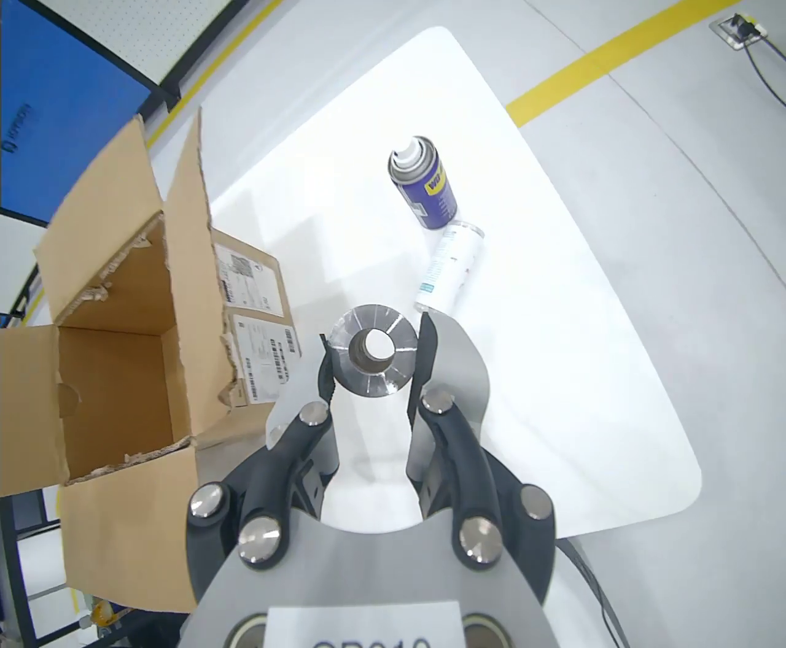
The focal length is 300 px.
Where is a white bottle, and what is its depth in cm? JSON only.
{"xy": [447, 268], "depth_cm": 28.3}
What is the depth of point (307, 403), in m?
0.09
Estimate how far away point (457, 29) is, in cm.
105.1
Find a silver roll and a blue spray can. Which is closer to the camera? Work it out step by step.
Silver roll: pixel (382, 375), depth ≈ 11.8 cm
Blue spray can: pixel (424, 184), depth ≈ 25.4 cm
Depths: 11.8 < 25.4
Answer: silver roll
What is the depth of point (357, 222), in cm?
38.5
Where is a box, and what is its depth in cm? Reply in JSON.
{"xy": [123, 380], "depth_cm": 46.6}
